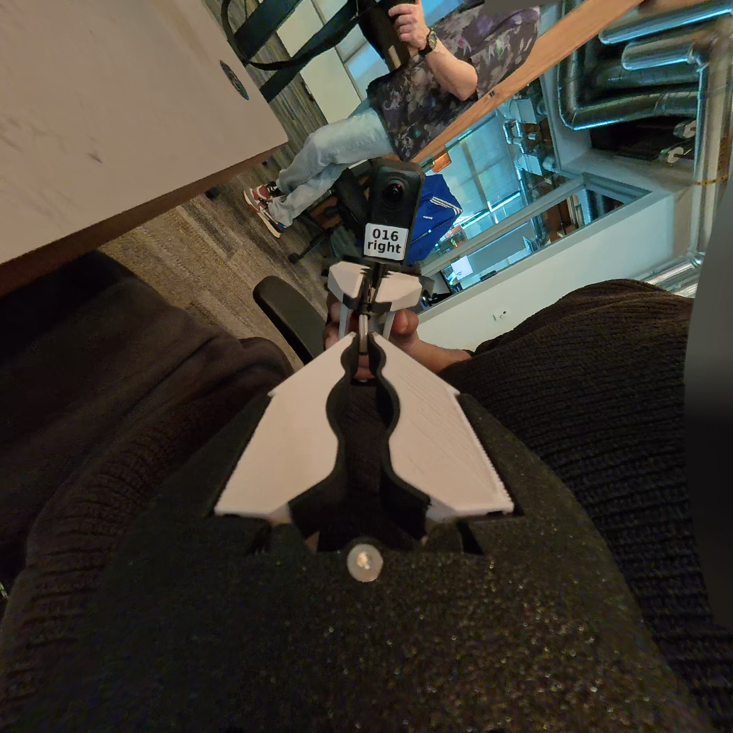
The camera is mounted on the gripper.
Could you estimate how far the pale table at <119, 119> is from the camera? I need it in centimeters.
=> 14.6
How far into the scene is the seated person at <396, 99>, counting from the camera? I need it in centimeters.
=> 132.3
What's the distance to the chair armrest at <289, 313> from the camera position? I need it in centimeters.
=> 39.5
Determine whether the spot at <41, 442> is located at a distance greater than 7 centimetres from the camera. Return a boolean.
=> True
